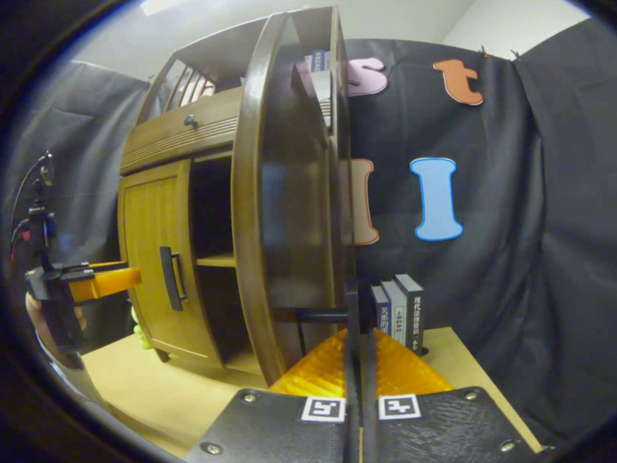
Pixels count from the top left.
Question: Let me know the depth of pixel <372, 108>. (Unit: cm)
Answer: 68.2 centimetres.

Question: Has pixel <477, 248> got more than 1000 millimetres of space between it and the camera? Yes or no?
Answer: No.

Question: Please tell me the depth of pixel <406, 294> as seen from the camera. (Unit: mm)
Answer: 449 millimetres.

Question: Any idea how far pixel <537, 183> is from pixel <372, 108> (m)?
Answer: 0.649 metres.

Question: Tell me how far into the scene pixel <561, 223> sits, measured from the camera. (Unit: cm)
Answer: 41.7 centimetres.

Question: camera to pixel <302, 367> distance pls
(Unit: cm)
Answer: 9.2 centimetres.

